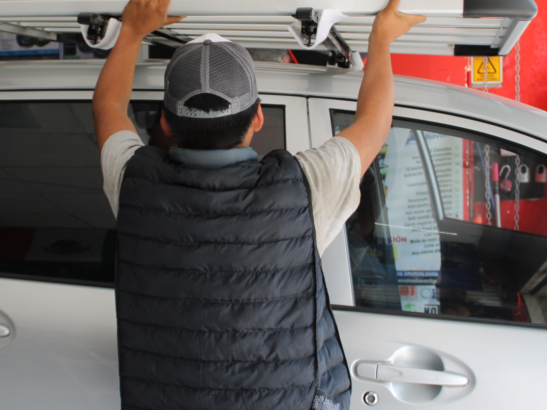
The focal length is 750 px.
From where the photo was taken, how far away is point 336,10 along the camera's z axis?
1.65m

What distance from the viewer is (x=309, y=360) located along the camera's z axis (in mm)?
1292

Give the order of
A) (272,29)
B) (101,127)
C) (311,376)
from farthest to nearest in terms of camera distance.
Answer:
(272,29), (101,127), (311,376)

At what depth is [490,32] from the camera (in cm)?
198

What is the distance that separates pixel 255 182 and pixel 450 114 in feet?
2.20

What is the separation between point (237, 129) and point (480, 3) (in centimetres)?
63

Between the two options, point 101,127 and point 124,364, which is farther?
point 101,127

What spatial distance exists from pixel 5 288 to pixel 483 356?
1050mm

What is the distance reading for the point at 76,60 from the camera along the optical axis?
1914mm

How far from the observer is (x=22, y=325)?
1.63 metres

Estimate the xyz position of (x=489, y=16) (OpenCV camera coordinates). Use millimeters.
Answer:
(458, -404, 1643)

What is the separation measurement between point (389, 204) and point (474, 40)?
0.62 metres

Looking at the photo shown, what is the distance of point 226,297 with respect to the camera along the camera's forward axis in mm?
1252

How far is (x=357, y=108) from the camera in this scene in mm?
1569

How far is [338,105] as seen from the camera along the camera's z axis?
1.78 metres

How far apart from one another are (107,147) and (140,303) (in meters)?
0.36

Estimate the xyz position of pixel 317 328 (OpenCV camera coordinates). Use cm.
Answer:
(7, 21, 131)

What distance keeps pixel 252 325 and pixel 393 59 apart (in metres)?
3.51

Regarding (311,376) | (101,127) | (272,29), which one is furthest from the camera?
(272,29)

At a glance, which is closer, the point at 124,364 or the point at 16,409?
the point at 124,364

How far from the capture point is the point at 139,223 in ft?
4.28

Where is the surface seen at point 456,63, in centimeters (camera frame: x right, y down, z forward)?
(106, -83, 448)

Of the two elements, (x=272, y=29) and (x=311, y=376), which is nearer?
(x=311, y=376)
